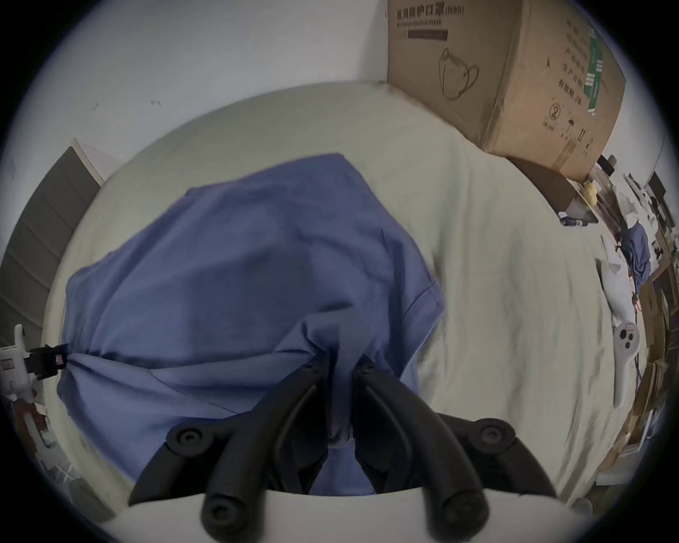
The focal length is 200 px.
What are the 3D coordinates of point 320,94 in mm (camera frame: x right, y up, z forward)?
(-52, 491, 413)

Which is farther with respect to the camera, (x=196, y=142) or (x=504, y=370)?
(x=196, y=142)

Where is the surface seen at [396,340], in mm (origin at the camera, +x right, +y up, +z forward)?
(37, -45, 122)

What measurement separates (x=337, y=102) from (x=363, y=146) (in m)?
0.26

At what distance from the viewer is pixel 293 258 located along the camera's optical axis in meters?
0.15

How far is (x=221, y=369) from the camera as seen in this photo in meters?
0.11

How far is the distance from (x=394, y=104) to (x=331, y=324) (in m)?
0.50

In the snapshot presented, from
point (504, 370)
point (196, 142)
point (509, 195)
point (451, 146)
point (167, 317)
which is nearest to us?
point (504, 370)

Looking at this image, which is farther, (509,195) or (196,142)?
(196,142)

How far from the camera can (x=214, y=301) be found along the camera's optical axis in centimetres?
14.2

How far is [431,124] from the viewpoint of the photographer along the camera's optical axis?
29.0cm

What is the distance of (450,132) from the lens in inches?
10.84

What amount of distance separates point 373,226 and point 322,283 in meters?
0.06

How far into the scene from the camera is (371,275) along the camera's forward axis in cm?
14.5

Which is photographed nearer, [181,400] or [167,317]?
[181,400]

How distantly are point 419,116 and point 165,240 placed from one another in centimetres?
47.4

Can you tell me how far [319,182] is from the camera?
18.6cm

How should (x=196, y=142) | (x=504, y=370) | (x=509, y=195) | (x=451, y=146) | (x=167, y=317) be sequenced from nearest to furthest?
(x=504, y=370), (x=167, y=317), (x=509, y=195), (x=451, y=146), (x=196, y=142)

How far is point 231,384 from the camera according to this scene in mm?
110

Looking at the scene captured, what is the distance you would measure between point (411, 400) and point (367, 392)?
1.7 cm

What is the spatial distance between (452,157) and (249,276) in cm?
29.3

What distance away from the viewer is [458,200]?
0.18m

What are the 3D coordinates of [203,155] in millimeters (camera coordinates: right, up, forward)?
(-248, 211, 272)
